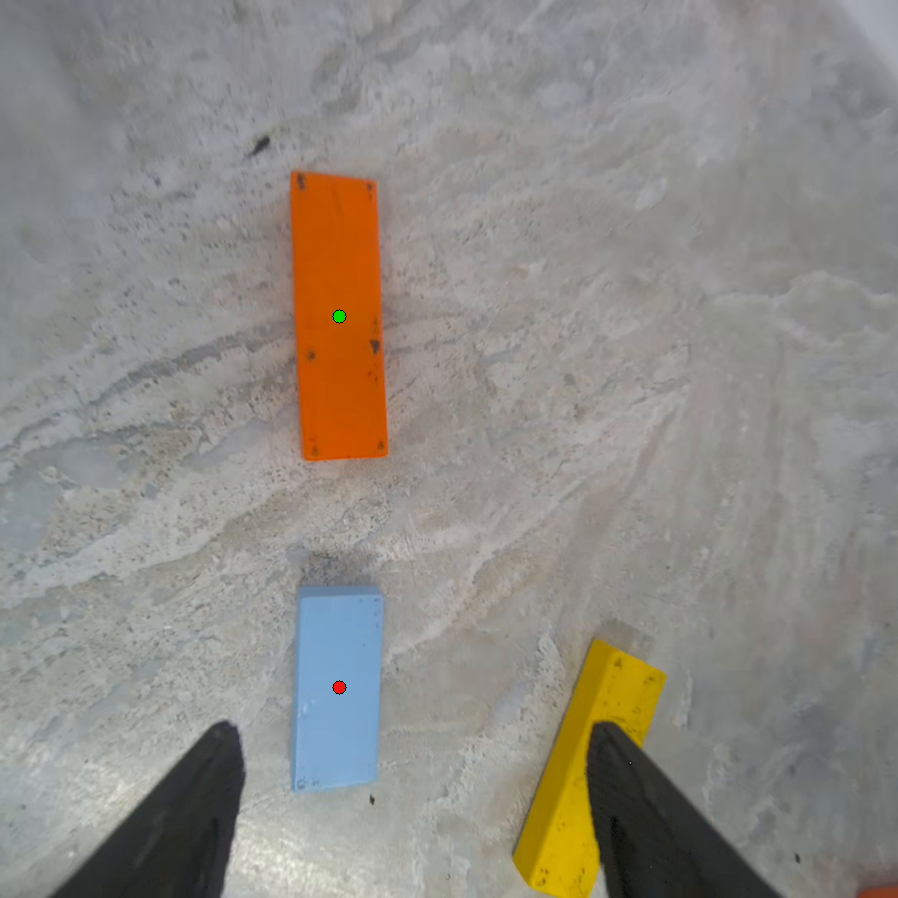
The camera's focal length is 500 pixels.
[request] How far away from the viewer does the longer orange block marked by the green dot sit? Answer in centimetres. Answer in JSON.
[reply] {"result_cm": 16.7}
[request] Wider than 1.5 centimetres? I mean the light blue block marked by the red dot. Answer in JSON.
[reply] {"result": true}
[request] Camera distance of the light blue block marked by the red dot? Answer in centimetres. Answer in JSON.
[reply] {"result_cm": 16.8}
